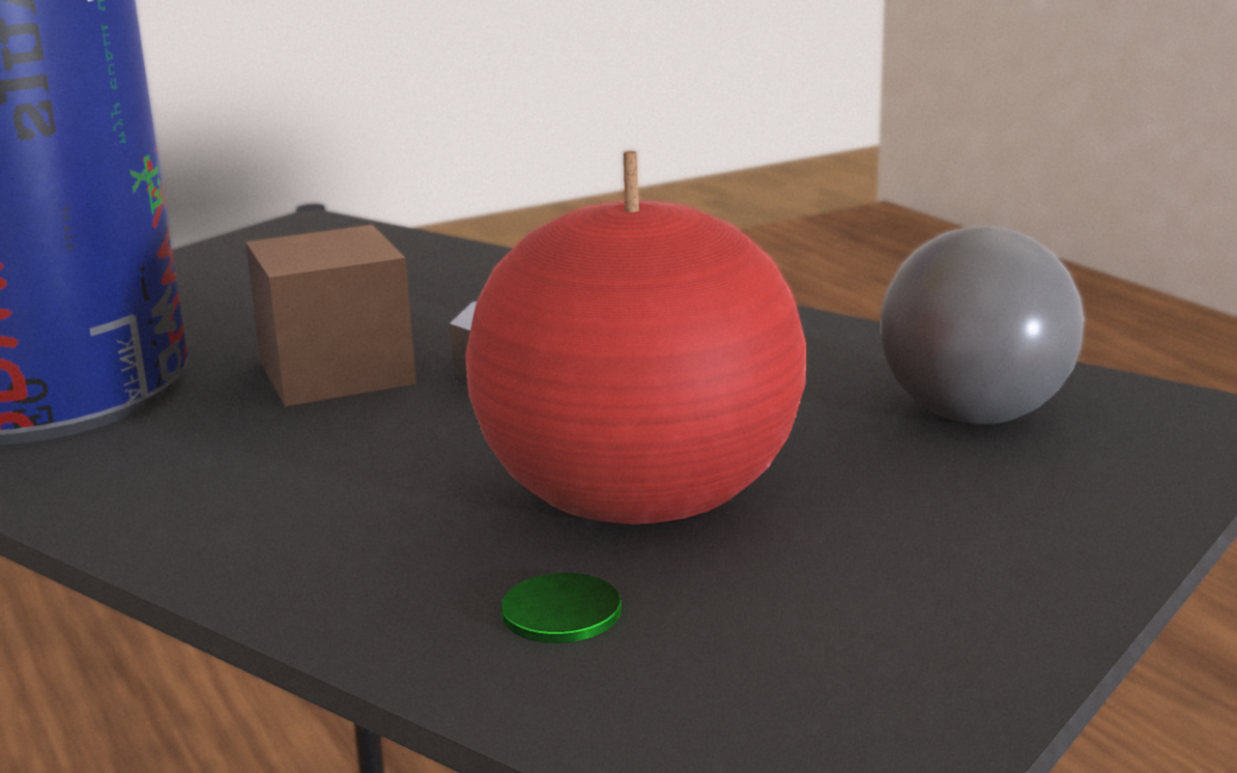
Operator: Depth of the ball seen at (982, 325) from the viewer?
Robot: About 28.8 cm.
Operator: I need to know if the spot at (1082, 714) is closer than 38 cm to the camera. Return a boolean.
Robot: True
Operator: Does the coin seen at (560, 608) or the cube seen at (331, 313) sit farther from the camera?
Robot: The cube.
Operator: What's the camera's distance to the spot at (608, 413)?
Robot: About 24.4 cm.
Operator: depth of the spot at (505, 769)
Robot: About 20.9 cm.
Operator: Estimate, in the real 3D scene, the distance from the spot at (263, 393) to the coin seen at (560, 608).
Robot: About 12.2 cm.
